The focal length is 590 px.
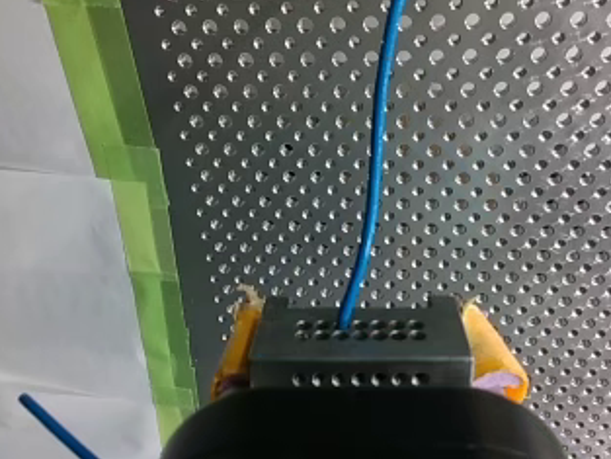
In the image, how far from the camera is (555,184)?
0.38 metres

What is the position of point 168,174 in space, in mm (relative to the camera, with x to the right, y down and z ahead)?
(-98, -39, 433)

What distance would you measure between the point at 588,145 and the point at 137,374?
1.388 ft

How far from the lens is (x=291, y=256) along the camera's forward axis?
45.1 cm

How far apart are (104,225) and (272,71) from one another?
187 mm

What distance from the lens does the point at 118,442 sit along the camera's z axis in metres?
0.60

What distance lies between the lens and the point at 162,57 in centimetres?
38.9

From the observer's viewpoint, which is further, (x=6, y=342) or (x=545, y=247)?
(x=6, y=342)

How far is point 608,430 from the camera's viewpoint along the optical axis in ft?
1.59

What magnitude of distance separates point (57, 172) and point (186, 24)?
157 millimetres

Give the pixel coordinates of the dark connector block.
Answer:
[362, 344]

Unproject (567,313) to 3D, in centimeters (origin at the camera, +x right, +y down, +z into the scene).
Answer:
(19.8, 6.4, 43.2)

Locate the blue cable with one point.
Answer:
[377, 170]

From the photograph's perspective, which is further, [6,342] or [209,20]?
[6,342]

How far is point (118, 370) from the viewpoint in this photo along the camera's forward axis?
0.55 metres

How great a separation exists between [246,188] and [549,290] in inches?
9.33

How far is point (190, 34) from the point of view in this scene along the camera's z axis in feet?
1.24

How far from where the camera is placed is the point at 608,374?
17.87 inches

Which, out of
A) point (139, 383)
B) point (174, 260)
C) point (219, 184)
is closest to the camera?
point (219, 184)
